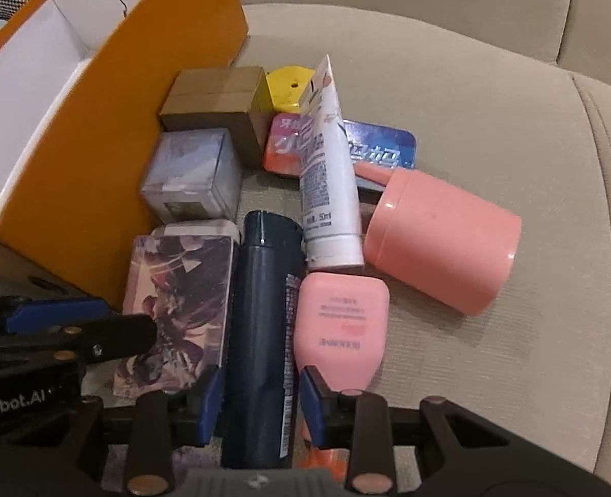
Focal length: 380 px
Depth comparison of the point at 202,65 and the point at 293,437: the farther is the point at 202,65.
Measured from the camera, the point at 525,331 is 8.1 inches away.
Depth comparison of the point at 148,288 and the point at 72,484: the farther is the point at 148,288.
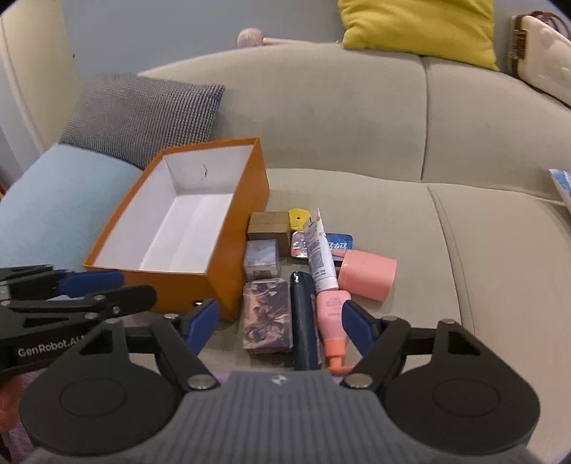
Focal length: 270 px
Measured from the camera, the point at 106,297 is 4.9 inches away.
Depth comparison of the point at 326,306 and the point at 135,123: the farther is the point at 135,123.
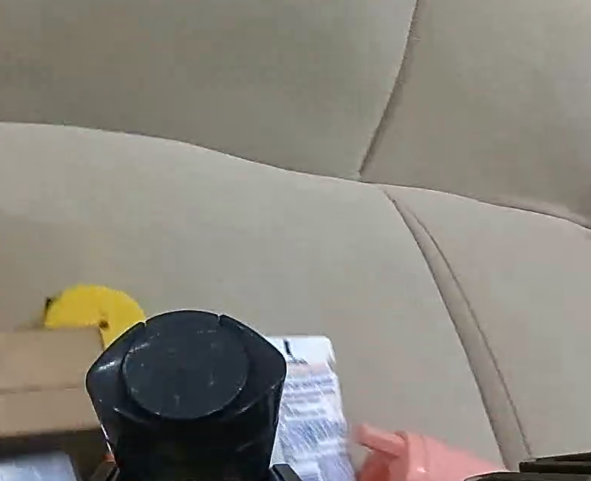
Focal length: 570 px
Measured from the camera, the point at 170,248 is 13.6 inches away.
Depth comparison of the point at 73,201 and the point at 326,12: the farther is the point at 326,12.
